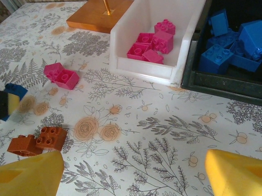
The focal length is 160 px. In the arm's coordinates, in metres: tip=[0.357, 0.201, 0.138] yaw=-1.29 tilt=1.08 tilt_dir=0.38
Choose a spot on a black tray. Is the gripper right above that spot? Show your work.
Black tray: pixel (217, 87)
Where the gripper would land: (153, 186)
Offset right in the picture ≈ 0.098 m
Offset up in the picture ≈ 0.107 m
Picture right, in the arm's axes = (cos(yaw), sin(yaw)) = (cos(-1.29), sin(-1.29)) = (0.277, -0.961)
Picture up, in the arm's axes = (-sin(yaw), cos(yaw)) = (0.961, 0.277)
Move = offset right · picture right + offset up · picture up = 0.098 · (0.277, -0.961) + 0.107 · (0.961, 0.277) = (0.130, -0.065) m
New position = tip + move = (0.357, 0.201) + (0.130, -0.065) = (0.487, 0.136) m
Length of the move = √(0.130² + (-0.065)²) = 0.145 m
Lined up (within 0.02 m)? 0.145 ≥ 0.02, so no
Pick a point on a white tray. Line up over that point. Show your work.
White tray: pixel (143, 67)
Where the gripper would land: (153, 186)
Offset right in the picture ≈ 0.004 m
Offset up in the picture ≈ 0.157 m
Picture right, in the arm's axes = (cos(yaw), sin(yaw)) = (cos(-1.29), sin(-1.29)) = (0.277, -0.961)
Picture up, in the arm's axes = (-sin(yaw), cos(yaw)) = (0.961, 0.277)
Move = offset right · picture right + offset up · picture up = 0.004 · (0.277, -0.961) + 0.157 · (0.961, 0.277) = (0.152, 0.040) m
New position = tip + move = (0.357, 0.201) + (0.152, 0.040) = (0.509, 0.241) m
Length of the move = √(0.152² + 0.040²) = 0.157 m
Lined up before the move (within 0.02 m)? 0.157 ≥ 0.02, so no
